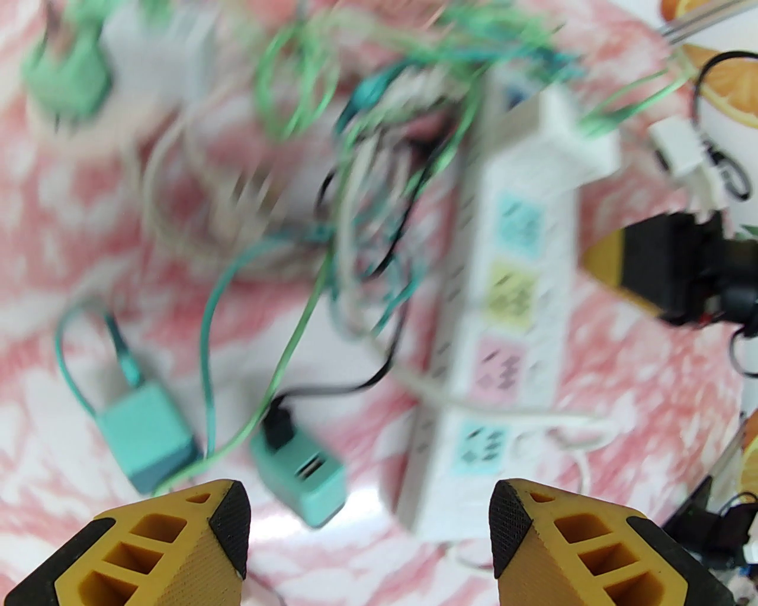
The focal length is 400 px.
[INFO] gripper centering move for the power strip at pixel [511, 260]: right 3.6 in, up 0.3 in
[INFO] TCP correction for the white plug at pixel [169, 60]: left 2.8 in, up 4.5 in
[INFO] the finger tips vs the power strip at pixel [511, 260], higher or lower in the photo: lower
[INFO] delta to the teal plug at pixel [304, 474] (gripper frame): left 0.7 in, down 1.8 in, forward 1.6 in
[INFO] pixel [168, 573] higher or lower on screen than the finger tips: lower
